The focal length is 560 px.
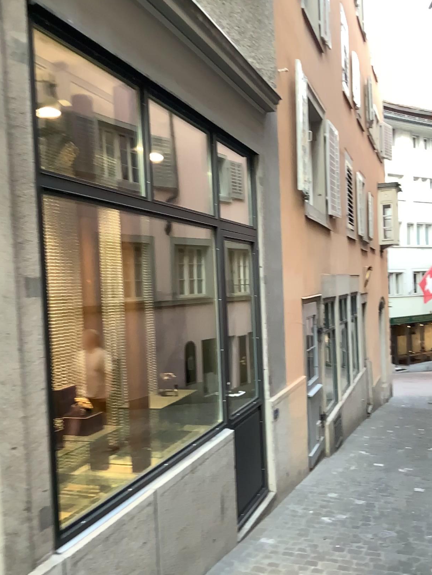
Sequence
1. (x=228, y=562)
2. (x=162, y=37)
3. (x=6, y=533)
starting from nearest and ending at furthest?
1. (x=6, y=533)
2. (x=162, y=37)
3. (x=228, y=562)

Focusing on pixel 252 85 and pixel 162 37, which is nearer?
pixel 162 37

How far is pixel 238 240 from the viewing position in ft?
14.5

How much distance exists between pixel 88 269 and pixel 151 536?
1647mm

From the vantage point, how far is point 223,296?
13.9ft

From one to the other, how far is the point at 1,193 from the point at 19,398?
763 mm

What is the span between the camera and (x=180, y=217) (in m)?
3.48

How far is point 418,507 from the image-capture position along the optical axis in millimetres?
4836

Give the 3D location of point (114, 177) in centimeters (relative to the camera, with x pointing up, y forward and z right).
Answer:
(56, 289, -52)

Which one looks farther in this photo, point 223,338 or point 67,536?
point 223,338

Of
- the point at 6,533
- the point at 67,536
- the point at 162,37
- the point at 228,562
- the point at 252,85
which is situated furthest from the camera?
the point at 252,85

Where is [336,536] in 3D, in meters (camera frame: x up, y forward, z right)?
(-1.87, 4.16, 0.91)

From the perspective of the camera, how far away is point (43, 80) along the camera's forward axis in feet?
8.84

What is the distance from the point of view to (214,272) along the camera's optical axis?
420 centimetres

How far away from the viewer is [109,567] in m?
2.53

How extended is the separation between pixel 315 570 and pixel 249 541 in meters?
0.66

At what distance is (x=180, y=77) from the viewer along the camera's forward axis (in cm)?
363

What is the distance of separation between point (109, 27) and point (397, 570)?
3.63 metres

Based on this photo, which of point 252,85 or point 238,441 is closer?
point 238,441

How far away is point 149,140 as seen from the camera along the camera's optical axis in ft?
10.5

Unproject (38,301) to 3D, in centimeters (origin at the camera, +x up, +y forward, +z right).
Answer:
(-6, 221, -70)

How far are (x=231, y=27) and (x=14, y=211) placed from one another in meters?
3.05

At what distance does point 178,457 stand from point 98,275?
4.18ft
